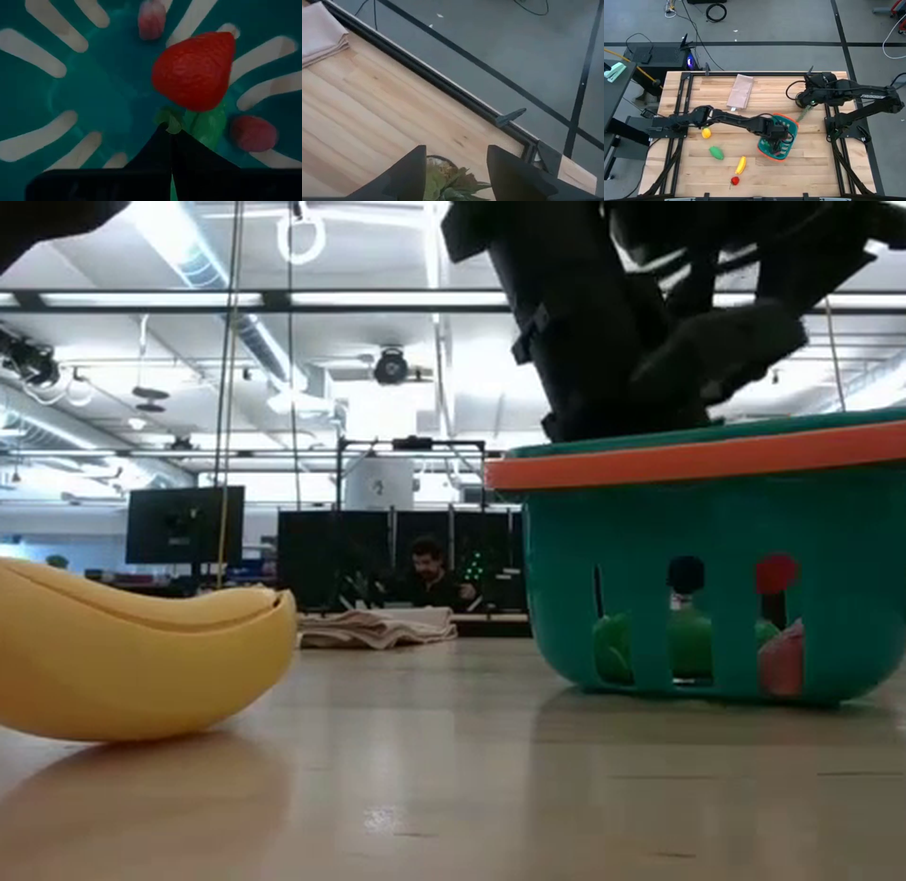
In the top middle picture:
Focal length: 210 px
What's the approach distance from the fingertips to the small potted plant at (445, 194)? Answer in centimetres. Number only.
12.9
